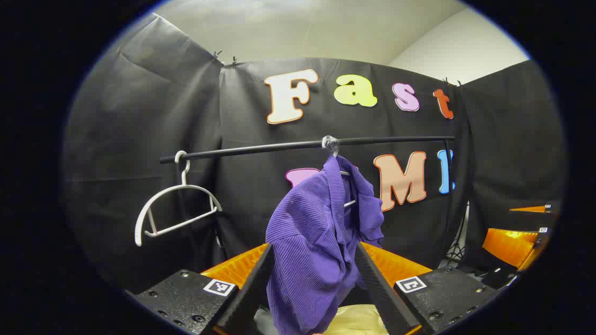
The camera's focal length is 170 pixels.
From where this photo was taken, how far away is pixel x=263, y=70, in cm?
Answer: 77 centimeters
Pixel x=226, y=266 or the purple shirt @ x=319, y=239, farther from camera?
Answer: the purple shirt @ x=319, y=239
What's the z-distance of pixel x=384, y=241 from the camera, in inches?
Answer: 27 inches
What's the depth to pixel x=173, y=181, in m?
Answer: 0.44 meters
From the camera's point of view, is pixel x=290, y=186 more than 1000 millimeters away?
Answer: no
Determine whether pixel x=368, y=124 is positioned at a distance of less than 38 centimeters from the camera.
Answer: no
